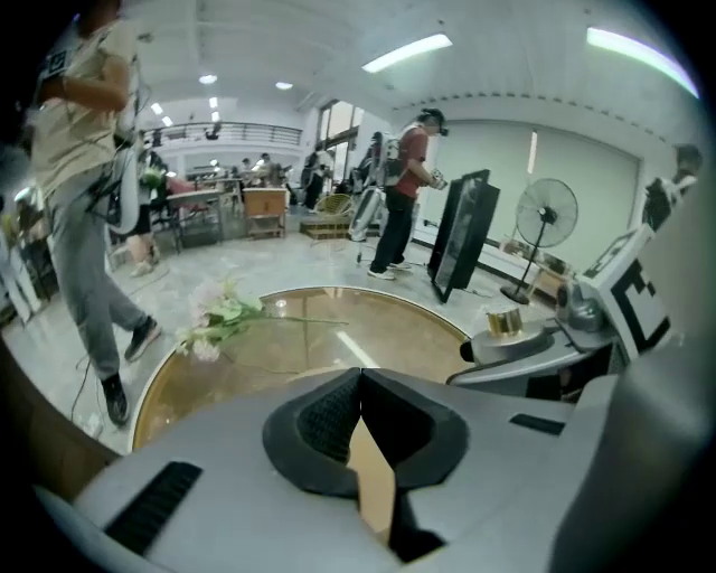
- point [393, 231] observed depth (feet): 5
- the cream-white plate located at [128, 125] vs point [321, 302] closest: Not visible.
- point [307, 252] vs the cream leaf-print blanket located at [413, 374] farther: No cream leaf-print blanket visible.
